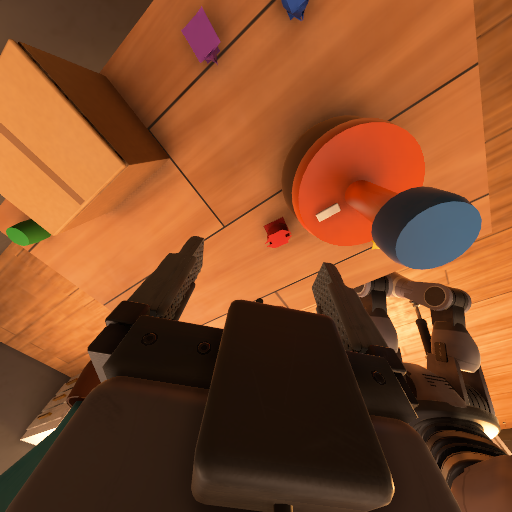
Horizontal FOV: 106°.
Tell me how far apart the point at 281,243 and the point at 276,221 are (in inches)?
1.37

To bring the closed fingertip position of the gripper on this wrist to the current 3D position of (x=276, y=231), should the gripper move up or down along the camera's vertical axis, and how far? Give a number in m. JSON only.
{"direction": "up", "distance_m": 0.038}

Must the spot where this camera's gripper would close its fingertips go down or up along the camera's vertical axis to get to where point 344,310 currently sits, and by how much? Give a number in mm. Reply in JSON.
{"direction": "down", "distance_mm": 24}

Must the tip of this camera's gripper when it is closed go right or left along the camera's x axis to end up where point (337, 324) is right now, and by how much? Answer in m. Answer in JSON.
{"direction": "right", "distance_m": 0.044}

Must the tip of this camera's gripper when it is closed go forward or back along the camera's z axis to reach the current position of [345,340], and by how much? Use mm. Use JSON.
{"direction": "back", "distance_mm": 54}

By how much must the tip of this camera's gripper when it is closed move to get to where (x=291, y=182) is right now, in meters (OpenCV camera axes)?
(0.032, -0.081, 0.037)

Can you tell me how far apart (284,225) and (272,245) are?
0.104 feet

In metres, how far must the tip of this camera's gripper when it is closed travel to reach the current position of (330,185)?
0.088

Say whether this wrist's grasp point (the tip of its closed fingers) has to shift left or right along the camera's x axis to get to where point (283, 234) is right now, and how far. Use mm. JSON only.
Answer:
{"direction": "right", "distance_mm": 30}

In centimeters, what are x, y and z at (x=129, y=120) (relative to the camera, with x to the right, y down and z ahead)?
(-12.8, -13.7, 19.4)

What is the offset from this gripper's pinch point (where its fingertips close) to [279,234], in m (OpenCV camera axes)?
(0.025, -0.034, 0.084)

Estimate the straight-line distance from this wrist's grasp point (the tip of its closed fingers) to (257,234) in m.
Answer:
0.124

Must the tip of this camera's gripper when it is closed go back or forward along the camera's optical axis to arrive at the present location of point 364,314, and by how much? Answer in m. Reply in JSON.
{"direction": "back", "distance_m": 0.050}

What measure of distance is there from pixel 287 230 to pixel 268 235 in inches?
1.01

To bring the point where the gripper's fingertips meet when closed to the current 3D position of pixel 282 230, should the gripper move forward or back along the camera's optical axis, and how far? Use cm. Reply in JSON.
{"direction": "forward", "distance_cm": 8.1}

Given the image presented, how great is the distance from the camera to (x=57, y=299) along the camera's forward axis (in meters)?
1.504

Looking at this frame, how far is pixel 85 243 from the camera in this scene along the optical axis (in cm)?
30.0

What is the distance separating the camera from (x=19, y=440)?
168.9 centimetres

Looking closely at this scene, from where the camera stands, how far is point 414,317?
139.9cm

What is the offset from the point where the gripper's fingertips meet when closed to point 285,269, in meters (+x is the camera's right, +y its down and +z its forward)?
(0.043, 0.015, 0.147)
